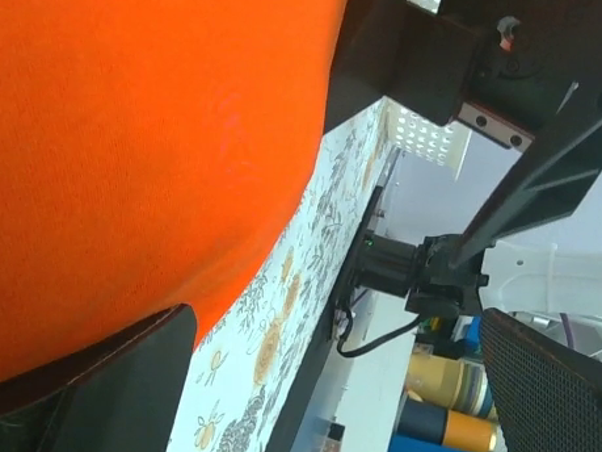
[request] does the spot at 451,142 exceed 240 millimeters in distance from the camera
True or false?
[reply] true
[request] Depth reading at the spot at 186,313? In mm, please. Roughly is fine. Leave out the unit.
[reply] 148
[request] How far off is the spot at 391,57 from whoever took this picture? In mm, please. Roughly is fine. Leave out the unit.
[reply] 262
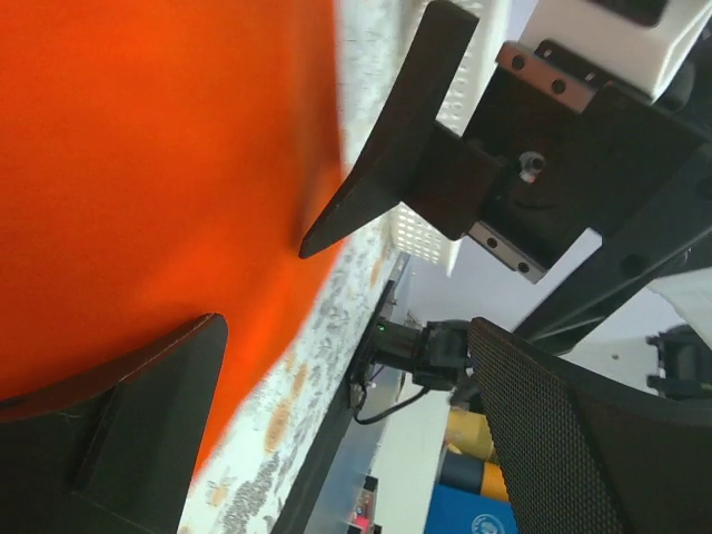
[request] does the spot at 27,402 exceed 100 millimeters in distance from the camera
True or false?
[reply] false
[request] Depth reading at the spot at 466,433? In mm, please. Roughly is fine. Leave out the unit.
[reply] 2797
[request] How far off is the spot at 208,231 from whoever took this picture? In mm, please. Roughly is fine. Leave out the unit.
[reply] 162
